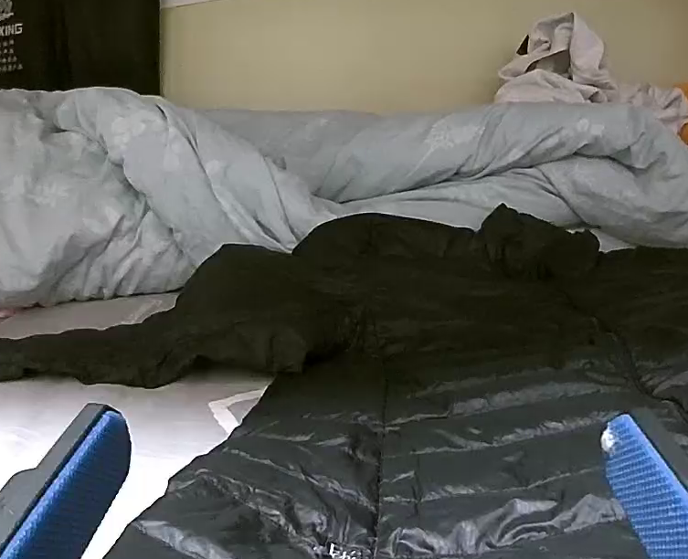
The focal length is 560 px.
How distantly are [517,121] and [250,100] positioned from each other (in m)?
0.597

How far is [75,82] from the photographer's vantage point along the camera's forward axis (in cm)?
106.6

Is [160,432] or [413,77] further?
[413,77]

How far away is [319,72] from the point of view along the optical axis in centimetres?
109.8

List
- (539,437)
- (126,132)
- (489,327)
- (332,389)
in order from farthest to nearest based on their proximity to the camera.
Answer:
(126,132) → (489,327) → (332,389) → (539,437)

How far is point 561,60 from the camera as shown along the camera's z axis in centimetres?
92.5

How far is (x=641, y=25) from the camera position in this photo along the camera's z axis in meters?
1.037

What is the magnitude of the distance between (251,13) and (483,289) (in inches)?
32.85

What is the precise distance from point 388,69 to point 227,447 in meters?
0.957

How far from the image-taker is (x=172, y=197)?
713 millimetres

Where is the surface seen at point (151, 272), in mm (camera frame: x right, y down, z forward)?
(-270, -7, 755)

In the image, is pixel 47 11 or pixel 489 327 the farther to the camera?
pixel 47 11

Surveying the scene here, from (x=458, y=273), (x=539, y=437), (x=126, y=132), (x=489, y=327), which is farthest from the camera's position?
(x=126, y=132)

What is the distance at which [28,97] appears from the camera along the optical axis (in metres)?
0.843

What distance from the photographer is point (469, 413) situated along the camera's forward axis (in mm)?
343

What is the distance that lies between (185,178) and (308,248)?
0.206 m

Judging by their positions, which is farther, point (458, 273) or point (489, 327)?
point (458, 273)

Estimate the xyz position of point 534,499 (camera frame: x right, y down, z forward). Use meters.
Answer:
(0.087, 0.103, 0.236)

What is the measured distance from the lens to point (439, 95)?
3.580 feet

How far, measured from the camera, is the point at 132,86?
1.073 metres

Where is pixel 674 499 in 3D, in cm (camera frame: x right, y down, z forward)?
(5.4, 3.7, 7.7)

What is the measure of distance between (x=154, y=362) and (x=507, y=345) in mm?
306

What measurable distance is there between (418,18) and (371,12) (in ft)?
0.321
